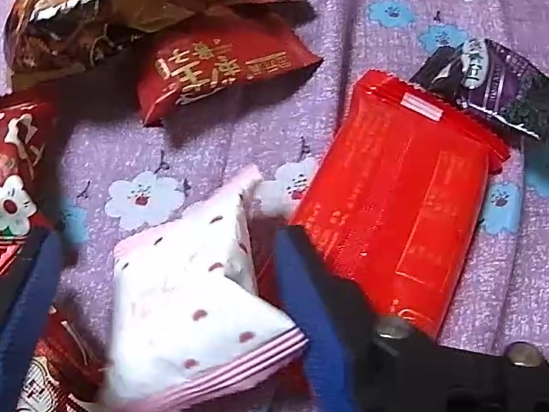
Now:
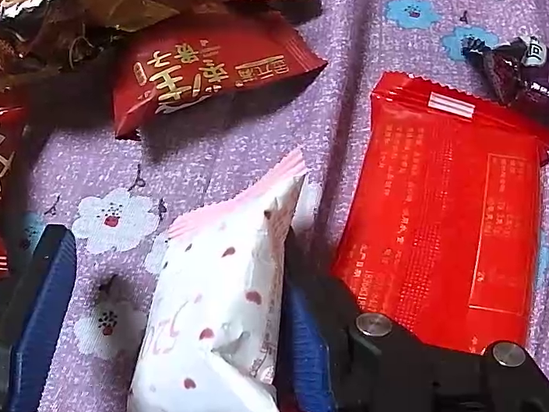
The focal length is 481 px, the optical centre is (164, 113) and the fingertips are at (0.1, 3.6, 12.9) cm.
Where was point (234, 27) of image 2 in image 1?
[241, 27]
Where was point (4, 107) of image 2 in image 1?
[32, 101]
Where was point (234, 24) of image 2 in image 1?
[240, 25]
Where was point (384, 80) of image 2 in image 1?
[368, 75]
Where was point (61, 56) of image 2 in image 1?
[82, 54]
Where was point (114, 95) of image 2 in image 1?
[139, 88]
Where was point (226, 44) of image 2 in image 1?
[236, 42]
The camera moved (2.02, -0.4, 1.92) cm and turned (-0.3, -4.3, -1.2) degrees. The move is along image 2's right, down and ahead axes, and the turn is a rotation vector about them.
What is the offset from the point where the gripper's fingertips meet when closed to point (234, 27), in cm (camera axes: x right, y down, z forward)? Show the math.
Same point in image 1: (241, 27)
Lens distortion: small
Corrected for the turn = (241, 27) rotated by (0.3, 4.3, 1.2) degrees = (280, 25)
Parallax in x = 280 − 234 = 46 px
Pixels from centre = 280 − 164 = 116 px
Depth = (focal length × move right − pixels from centre × move ahead) / parallax = (481 × 2.02 − 116 × 1.92) / 46 = (971.62 − 222.72) / 46 = 748.9 / 46 = 16.3 cm
Right of the camera = (x − centre x) × depth / focal length = (234 − 164) × 16.3 / 481 = 2.4 cm
Down from the camera = (y − centre y) × depth / focal length = (27 − 113) × 16.3 / 481 = -2.9 cm
From the fingertips = (right, down, depth) − fingertips = (2.4, -2.9, 16.3) − (0.1, 3.6, 12.9) = (2.3, -6.5, 3.4) cm
Between the fingers? no
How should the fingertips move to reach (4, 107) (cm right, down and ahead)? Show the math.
Same point in image 1: (32, 101)
Lens distortion: small
Corrected for the turn = (32, 101) rotated by (0.3, 4.3, 1.2) degrees = (70, 96)
Parallax in x = 70 − 4 = 66 px
Pixels from centre = 70 − 164 = -94 px
Depth = (focal length × move right − pixels from centre × move ahead) / parallax = (481 × 2.02 − (-94) × 1.92) / 66 = (971.62 − (-180.48)) / 66 = 1152.1 / 66 = 17.5 cm
Right of the camera ≈ -6.0 cm
Down from the camera ≈ -0.2 cm
From the fingertips = (right, down, depth) − fingertips = (-6.0, -0.2, 17.5) − (0.1, 3.6, 12.9) = (-6.1, -3.8, 4.6) cm
Between the fingers? no
